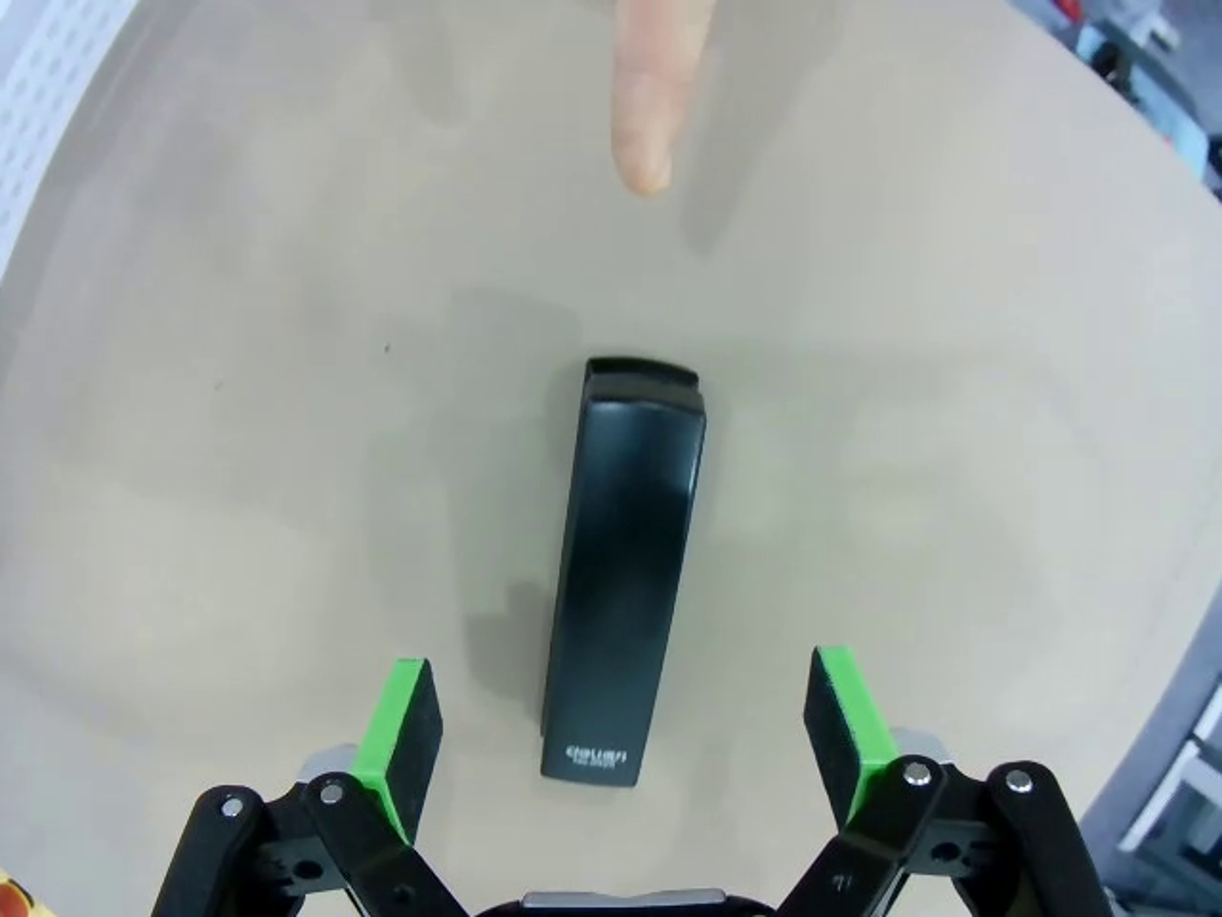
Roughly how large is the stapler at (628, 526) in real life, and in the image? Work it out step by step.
Actual span ≈ 12.2 cm
Opposite edges: (596, 783), (650, 360)
Span in pixels = √((650 - 596)² + (783 - 360)²) = 426 px
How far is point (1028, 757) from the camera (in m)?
0.222
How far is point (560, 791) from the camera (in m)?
0.220
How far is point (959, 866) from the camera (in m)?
0.085
